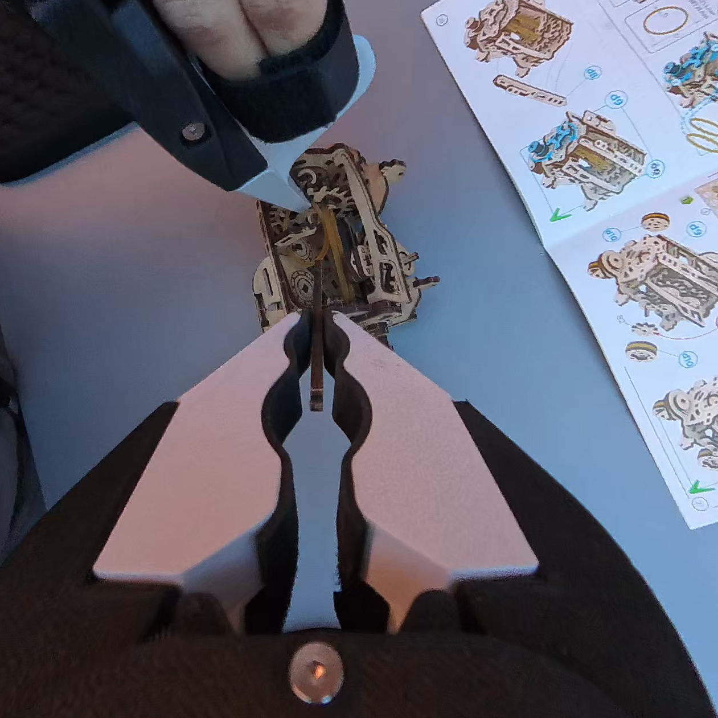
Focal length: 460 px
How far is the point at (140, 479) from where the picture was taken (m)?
0.076 meters
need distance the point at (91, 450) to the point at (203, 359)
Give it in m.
0.098 meters
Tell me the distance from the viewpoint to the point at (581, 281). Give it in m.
0.240 meters
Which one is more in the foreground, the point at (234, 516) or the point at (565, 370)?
The point at (234, 516)
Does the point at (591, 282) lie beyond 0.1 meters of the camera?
Yes
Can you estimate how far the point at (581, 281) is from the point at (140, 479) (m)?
0.228 meters
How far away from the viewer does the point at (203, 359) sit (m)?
0.275 meters
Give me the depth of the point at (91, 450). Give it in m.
0.284 meters
